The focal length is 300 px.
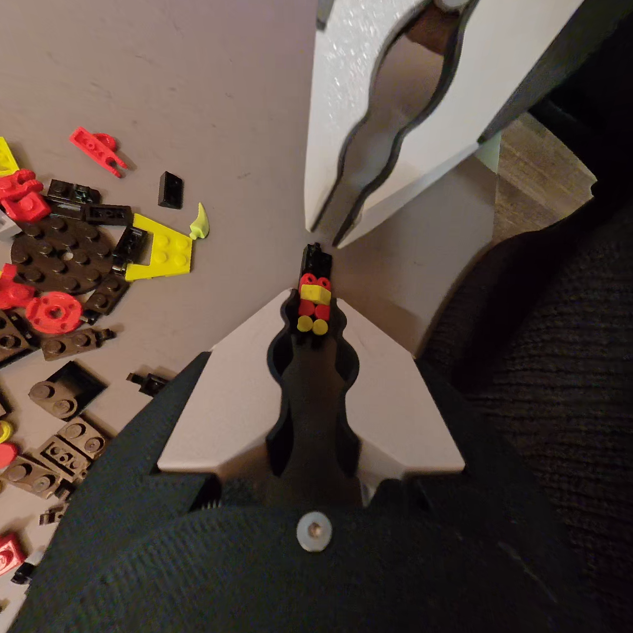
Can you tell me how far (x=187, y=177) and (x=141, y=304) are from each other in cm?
6.8

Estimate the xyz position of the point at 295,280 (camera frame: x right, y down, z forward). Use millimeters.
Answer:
(-11, -18, 159)

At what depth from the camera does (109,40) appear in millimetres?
155

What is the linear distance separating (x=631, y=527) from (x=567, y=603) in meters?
0.089

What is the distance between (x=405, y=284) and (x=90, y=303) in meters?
0.160

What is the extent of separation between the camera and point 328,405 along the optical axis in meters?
0.147

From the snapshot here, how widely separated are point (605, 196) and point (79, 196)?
0.357 m

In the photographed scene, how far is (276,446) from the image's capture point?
0.069 meters

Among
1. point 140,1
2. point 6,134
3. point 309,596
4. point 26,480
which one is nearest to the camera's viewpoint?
point 309,596

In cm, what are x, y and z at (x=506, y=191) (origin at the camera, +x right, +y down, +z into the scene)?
(98.1, -63.7, 156.0)

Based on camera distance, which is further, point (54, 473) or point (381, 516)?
point (54, 473)

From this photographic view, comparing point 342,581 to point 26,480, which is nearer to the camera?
point 342,581

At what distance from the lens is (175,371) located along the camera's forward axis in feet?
0.414

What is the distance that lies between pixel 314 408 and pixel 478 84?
5.46 inches

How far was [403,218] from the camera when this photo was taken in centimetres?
20.0

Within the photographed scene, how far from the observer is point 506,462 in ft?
0.208

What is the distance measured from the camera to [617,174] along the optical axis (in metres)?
0.239

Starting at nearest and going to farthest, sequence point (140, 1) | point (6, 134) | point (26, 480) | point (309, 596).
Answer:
point (309, 596) < point (26, 480) < point (6, 134) < point (140, 1)

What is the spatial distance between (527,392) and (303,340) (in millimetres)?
100

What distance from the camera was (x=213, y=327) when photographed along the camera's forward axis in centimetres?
13.7

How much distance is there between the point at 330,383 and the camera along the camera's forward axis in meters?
0.151

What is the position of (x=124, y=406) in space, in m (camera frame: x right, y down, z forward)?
(-0.075, 0.036, 0.116)

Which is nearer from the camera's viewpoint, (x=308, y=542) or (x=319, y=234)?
(x=308, y=542)
